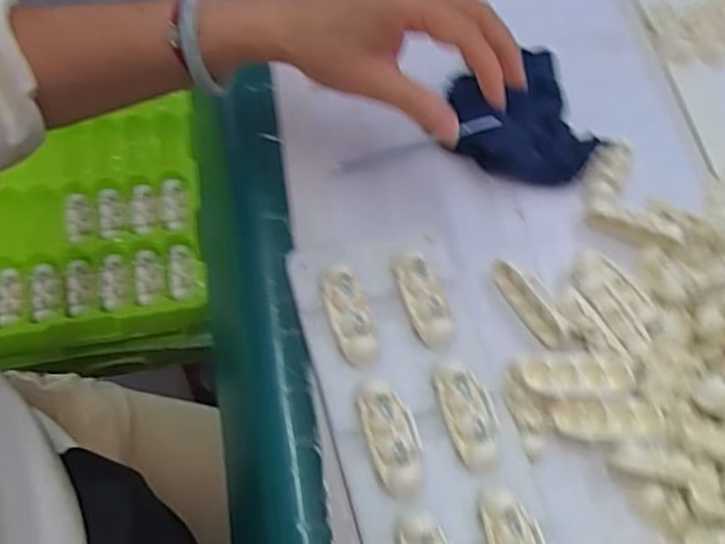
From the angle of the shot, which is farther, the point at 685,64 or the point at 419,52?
the point at 685,64

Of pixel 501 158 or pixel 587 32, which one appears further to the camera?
pixel 587 32

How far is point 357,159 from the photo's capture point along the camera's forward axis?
474mm

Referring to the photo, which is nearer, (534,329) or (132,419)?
(534,329)

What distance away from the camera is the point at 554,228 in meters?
0.471

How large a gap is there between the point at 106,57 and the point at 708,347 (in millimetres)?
406

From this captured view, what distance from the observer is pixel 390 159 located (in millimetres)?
479

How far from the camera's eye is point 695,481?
379mm

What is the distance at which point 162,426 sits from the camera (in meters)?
0.552

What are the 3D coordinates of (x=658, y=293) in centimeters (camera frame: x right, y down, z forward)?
(19.1, 1.4, 44.2)

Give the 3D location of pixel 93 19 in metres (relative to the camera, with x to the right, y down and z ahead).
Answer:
(-0.155, -0.146, 0.395)

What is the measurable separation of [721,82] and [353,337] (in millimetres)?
393

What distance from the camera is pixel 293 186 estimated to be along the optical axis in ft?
1.503

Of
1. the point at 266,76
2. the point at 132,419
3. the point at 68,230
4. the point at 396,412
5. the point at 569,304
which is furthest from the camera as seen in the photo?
the point at 68,230

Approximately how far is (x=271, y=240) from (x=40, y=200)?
0.339 meters

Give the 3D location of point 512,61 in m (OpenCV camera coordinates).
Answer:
(0.086, -0.120, 0.390)

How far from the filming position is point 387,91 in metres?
0.373

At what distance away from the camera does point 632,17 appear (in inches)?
22.95

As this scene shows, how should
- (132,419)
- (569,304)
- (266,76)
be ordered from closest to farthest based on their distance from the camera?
(569,304) → (266,76) → (132,419)

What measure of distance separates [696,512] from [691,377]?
8.4 centimetres

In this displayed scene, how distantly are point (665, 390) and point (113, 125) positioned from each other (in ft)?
1.930

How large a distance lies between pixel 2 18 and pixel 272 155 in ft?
0.579

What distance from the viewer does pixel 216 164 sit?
716 millimetres
